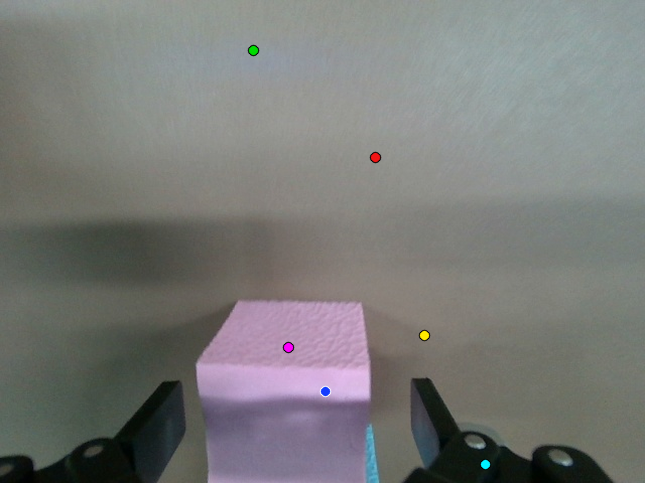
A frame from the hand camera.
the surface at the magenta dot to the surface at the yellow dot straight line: 8.0 centimeters.
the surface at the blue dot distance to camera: 13.3 centimeters.
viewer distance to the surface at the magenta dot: 14.6 centimeters.
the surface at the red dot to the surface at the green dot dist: 7.1 centimeters.
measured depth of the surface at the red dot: 17.7 centimeters.
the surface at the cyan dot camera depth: 9.5 centimeters.
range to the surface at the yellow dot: 19.4 centimeters.
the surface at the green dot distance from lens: 16.9 centimeters.
